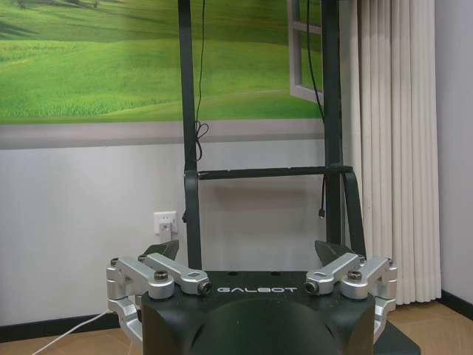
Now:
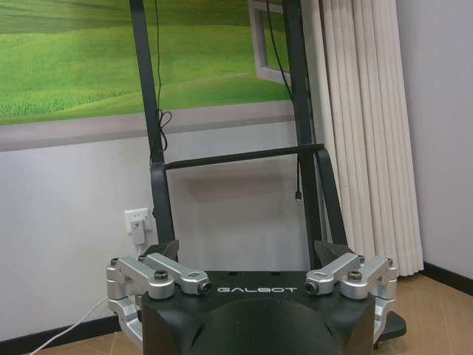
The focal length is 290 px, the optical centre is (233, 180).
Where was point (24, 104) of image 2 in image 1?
[73, 106]
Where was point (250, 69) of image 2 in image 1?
[285, 87]
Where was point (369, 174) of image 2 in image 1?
[393, 198]
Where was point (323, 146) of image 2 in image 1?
[351, 169]
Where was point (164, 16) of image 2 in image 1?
[208, 32]
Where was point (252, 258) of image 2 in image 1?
[270, 269]
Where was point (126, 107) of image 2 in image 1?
[165, 115]
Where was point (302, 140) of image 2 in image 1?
[330, 160]
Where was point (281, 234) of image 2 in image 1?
[301, 248]
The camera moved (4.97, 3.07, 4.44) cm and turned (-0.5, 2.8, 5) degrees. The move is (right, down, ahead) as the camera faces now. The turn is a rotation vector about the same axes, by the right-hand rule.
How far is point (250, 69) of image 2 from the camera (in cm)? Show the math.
Match in image 1: (285, 87)
Lens distortion: small
Without the rotation = (285, 87) rotated by (0.5, -2.8, -5) degrees = (262, 81)
Disparity in x = 262 − 250 = 12 px
Pixels from centre = 262 − 233 = 29 px
Depth = (focal length × move right − pixels from centre × move ahead) / disparity = (290 × 4.97 − 29 × 4.44) / 12 = (1441.3 − 128.76) / 12 = 1312.54 / 12 = 109.4 cm
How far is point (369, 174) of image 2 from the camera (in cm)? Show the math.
Match in image 1: (393, 198)
Lens distortion: small
Without the rotation = (393, 198) rotated by (0.5, -2.8, -5) degrees = (376, 182)
Disparity in y = 182 − 174 = 8 px, too small to triangulate
Estimated depth ≈ 108.3 cm
